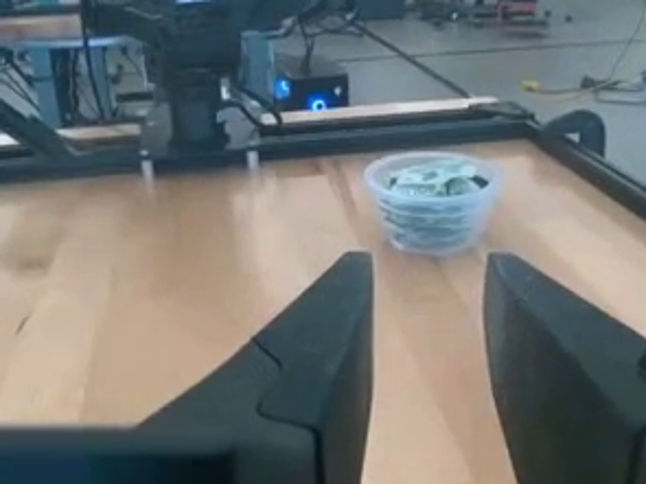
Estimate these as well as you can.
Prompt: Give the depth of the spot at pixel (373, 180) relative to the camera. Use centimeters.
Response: 56.5

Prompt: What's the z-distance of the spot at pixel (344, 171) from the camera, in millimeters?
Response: 724

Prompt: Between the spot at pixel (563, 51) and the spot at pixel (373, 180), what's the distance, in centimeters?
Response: 462.0

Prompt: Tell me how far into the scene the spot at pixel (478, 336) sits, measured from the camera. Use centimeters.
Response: 44.1

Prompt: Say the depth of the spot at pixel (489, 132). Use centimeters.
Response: 80.2

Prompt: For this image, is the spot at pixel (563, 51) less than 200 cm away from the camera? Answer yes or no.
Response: No

